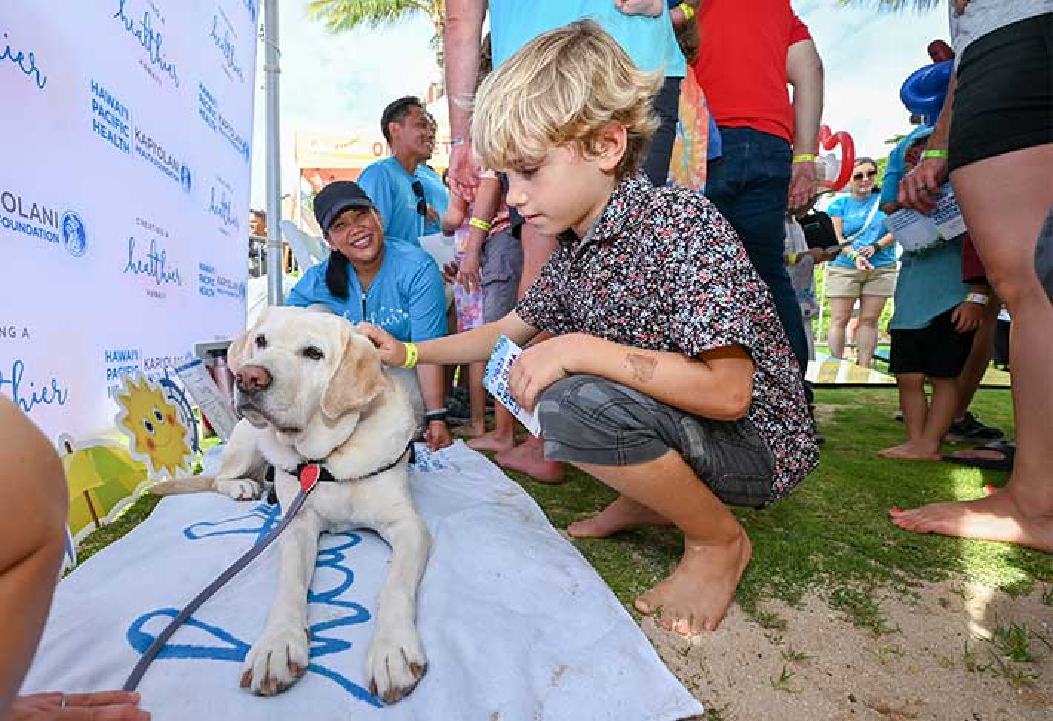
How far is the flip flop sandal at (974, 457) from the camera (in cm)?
253.5
